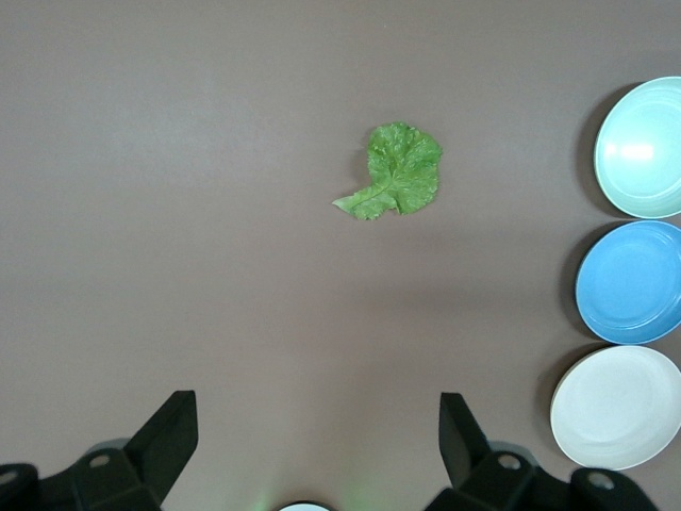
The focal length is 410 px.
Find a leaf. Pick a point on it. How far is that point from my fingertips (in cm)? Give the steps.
Where the fingertips would meet: at (318, 416), depth ~ 16.4 cm
Leaf: at (405, 154), depth ~ 59.1 cm
Forward = object depth - fingertip depth = 59.1 - 16.4 = 42.7 cm
Right of the fingertips ~ 9.9 cm
Down from the fingertips ~ -21.3 cm
Total distance = sqrt(forward**2 + right**2 + down**2) = sqrt(42.7**2 + 9.9**2 + (-21.3)**2) = 48.7 cm
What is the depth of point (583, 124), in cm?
60.3
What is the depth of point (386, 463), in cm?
70.2
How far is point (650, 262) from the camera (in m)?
0.641
